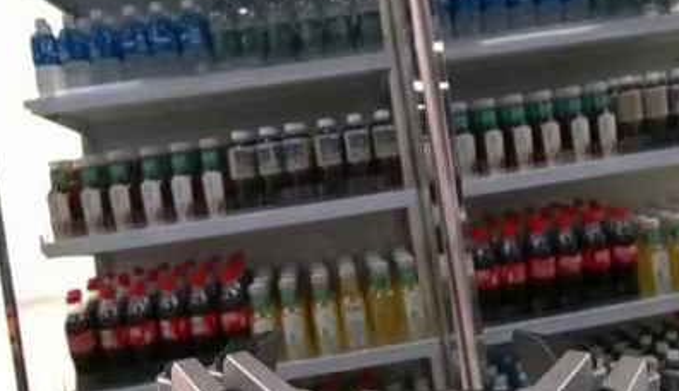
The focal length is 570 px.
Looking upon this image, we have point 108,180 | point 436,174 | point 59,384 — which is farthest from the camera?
point 59,384

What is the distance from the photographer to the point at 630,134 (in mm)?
1404

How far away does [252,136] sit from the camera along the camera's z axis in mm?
1377

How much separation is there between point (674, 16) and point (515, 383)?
1.006 m

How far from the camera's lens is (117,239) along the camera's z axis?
1.324 metres

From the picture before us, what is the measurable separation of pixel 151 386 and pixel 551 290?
3.194ft

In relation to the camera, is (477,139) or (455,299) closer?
(455,299)

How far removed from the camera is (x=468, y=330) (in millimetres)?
1225

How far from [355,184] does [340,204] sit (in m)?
0.088

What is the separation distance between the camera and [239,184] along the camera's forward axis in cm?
136.4

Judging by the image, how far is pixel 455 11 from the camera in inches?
56.35

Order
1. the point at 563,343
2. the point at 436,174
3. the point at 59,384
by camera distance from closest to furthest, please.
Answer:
the point at 436,174 < the point at 563,343 < the point at 59,384

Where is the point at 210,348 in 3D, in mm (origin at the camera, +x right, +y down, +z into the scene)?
(-301, 359, 1330)

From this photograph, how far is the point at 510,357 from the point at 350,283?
1.707 feet

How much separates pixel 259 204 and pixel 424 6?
595 millimetres

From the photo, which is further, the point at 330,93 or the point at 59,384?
the point at 59,384

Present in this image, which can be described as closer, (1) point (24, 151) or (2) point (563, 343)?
(2) point (563, 343)

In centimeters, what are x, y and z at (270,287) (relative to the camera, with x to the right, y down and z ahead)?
(-16.6, 22.1, 136.7)

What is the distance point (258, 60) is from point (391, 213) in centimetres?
58.7

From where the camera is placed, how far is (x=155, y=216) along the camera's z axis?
1.358 metres

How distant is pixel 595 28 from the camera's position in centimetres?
140.0

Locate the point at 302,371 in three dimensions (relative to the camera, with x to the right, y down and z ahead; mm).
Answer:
(-84, 406, 1307)

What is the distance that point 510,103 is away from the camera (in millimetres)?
1396
